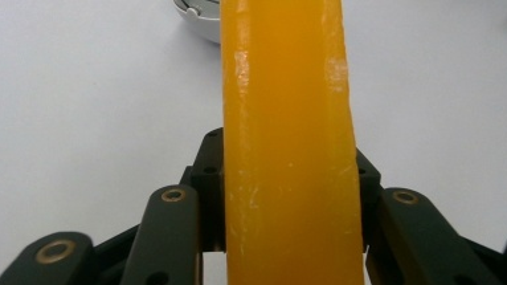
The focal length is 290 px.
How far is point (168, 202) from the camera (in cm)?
7.4
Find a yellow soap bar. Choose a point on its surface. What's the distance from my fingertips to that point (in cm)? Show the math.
Where the fingertips would meet: at (267, 146), depth: about 10.8 cm
Yellow soap bar: at (291, 182), depth: about 7.3 cm
Ahead = object depth - fingertip depth = 7.3 - 10.8 = -3.5 cm
Right of the fingertips: about 0.5 cm
Down from the fingertips: about 1.0 cm
Total distance = sqrt(ahead^2 + right^2 + down^2) = sqrt((-3.5)^2 + 0.5^2 + 1.0^2) = 3.7 cm
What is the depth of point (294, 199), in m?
0.072
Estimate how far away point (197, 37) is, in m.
0.260
